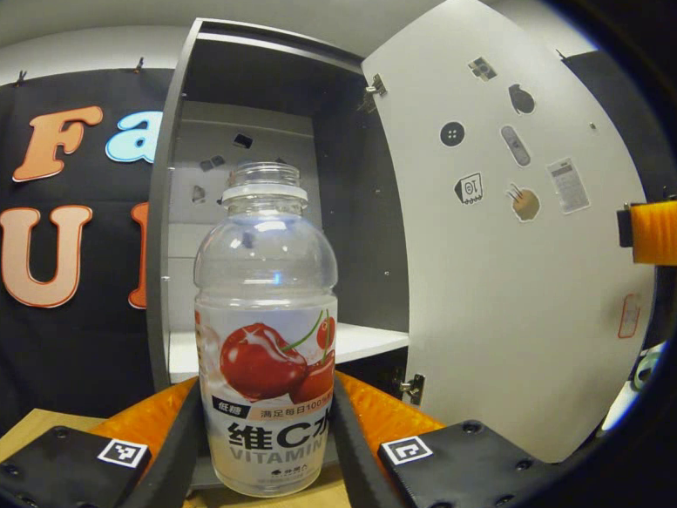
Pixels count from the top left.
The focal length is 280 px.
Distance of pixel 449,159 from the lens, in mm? 349 mm.
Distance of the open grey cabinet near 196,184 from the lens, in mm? 532 mm.
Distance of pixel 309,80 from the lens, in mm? 504 mm.
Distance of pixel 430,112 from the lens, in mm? 362 mm.
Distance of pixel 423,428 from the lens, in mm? 86 mm.
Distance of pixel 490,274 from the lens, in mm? 302 mm.
